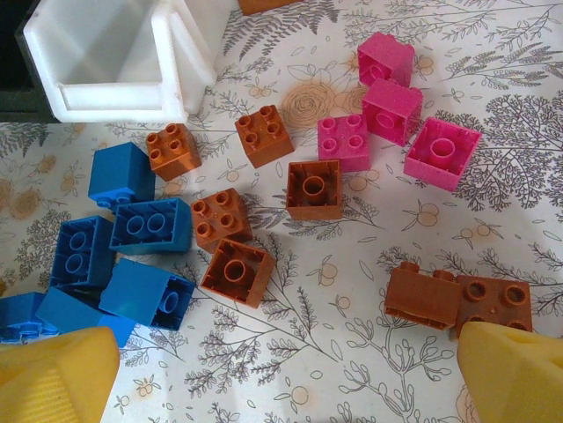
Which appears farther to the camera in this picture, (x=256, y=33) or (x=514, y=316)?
(x=256, y=33)

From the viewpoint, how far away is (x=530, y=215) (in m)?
0.190

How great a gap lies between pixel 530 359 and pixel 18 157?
0.399 metres

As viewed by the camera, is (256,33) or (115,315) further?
(256,33)

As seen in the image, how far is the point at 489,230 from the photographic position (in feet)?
0.632

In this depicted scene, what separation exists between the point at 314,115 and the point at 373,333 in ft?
0.509

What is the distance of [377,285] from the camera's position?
0.644 feet

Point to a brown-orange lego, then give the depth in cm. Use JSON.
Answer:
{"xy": [422, 300], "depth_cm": 15.9}

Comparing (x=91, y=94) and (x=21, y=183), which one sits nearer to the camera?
(x=91, y=94)

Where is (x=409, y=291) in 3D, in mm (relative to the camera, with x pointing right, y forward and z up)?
(59, 162, -38)

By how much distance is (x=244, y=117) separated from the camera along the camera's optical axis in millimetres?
238

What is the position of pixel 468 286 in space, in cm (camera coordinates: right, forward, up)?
(8.8, 16.2, -3.6)

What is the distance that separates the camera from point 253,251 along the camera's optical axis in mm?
200

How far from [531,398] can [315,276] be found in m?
0.143

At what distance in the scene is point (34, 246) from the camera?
0.892 feet

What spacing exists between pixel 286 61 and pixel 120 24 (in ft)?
0.559

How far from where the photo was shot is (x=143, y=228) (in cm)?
22.6

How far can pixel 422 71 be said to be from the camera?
0.245 meters
